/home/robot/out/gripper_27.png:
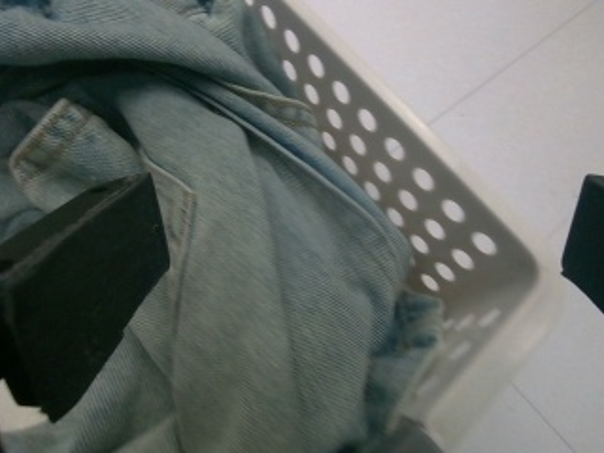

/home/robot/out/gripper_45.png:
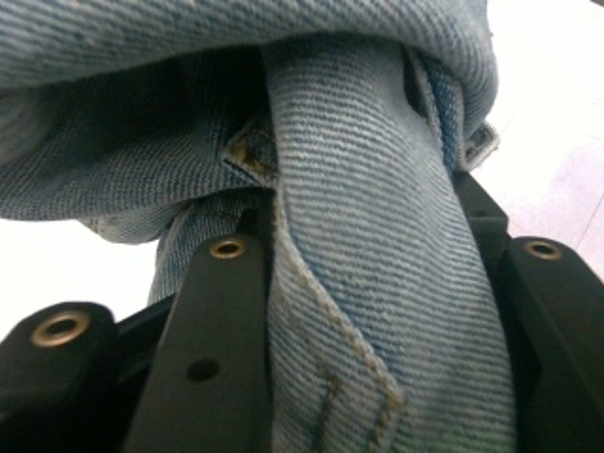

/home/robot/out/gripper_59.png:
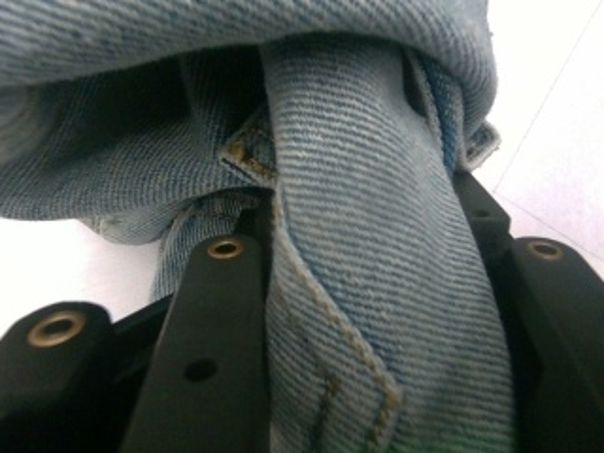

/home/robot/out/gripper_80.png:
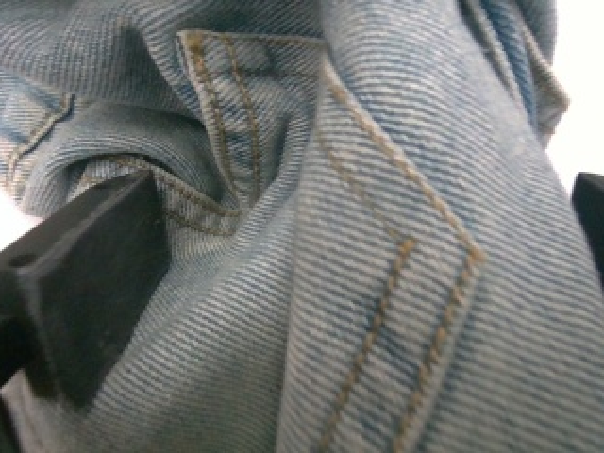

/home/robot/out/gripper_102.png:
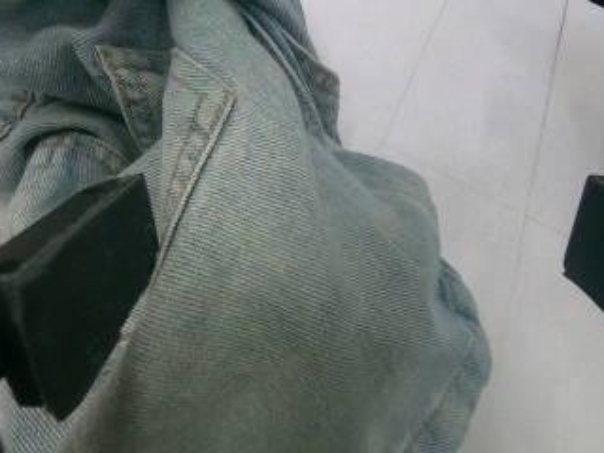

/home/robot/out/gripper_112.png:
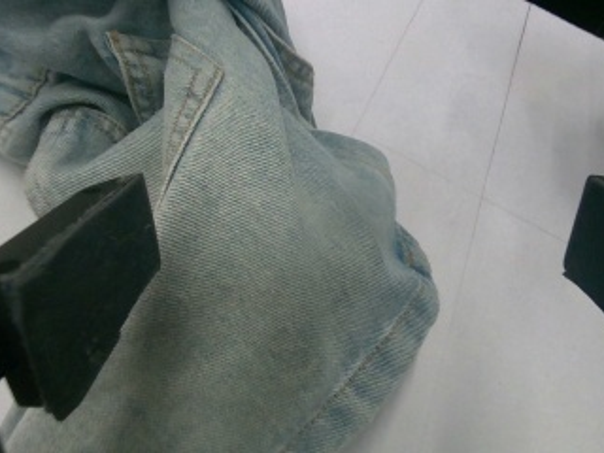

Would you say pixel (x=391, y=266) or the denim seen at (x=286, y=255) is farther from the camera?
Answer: It would be pixel (x=391, y=266).
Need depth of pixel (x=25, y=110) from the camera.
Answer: Roughly 7 inches from the viewpoint.
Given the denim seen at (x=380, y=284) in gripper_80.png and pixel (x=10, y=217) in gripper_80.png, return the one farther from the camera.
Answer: That would be pixel (x=10, y=217) in gripper_80.png.
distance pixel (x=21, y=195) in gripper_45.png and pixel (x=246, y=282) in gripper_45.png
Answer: 2 inches
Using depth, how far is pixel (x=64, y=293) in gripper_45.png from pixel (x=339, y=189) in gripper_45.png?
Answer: About 11 inches apart.
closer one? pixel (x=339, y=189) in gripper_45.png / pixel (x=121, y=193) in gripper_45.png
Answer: Pixel (x=339, y=189) in gripper_45.png is closer to the camera.
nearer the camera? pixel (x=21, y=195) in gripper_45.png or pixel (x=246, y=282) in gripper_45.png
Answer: Should be pixel (x=246, y=282) in gripper_45.png.
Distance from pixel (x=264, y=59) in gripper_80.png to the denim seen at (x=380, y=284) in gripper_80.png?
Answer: They're about 2 inches apart.
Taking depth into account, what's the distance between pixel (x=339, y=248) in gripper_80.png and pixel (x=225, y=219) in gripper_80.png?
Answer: They're about 2 inches apart.
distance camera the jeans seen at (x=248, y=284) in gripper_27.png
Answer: I'd say 4 inches.
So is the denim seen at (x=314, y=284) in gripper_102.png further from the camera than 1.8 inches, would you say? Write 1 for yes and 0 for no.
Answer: 1
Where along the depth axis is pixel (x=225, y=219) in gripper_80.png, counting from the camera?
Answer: Depth: 3 inches.
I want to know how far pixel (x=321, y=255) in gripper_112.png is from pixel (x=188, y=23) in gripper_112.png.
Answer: Around 4 inches, point to point.
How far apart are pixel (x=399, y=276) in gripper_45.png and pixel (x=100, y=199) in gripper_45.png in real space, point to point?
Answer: It's about 3 inches.
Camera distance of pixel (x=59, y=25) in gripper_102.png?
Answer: 5 inches.
